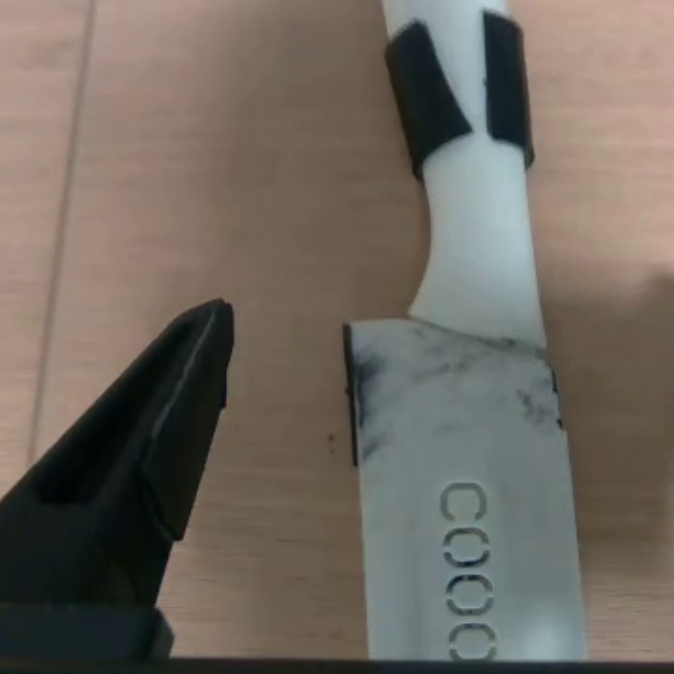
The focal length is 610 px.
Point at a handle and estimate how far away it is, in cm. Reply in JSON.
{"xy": [478, 289], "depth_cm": 14.8}
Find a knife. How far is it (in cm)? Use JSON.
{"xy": [457, 427], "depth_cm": 13.7}
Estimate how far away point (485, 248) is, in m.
0.150
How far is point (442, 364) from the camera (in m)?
0.142
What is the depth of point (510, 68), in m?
0.162
